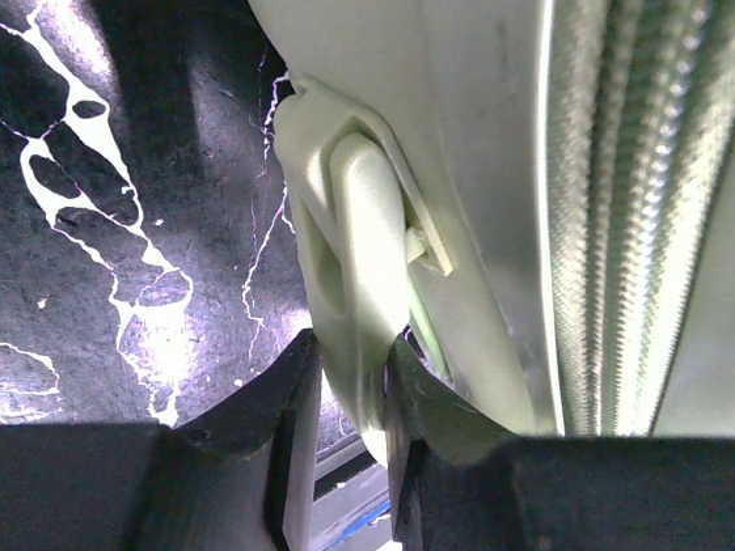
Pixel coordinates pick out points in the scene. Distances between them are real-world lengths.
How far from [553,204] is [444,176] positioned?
23 millimetres

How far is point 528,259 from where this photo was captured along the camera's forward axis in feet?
0.318

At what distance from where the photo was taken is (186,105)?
0.456 ft

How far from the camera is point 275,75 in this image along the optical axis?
5.92 inches

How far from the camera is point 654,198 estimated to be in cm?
8.1

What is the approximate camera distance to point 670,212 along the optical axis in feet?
0.270

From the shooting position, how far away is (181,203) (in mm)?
153

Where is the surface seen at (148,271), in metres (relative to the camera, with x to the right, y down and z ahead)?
(-0.068, -0.001, 0.158)

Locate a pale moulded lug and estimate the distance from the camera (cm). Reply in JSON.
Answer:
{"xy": [362, 232], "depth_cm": 10.9}

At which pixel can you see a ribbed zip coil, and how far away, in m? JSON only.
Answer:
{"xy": [617, 191], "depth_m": 0.082}

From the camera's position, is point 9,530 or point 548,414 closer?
point 9,530

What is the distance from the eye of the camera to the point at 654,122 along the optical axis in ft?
0.242

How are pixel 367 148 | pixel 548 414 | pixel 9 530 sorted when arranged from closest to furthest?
pixel 9 530 → pixel 367 148 → pixel 548 414

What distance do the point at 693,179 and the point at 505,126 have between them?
3.0 centimetres

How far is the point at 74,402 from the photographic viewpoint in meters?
0.165

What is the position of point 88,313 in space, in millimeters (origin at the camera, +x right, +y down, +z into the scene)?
(-85, 12, 153)

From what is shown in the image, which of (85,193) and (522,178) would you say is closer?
(522,178)

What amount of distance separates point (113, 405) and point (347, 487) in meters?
0.184

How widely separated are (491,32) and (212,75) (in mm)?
90
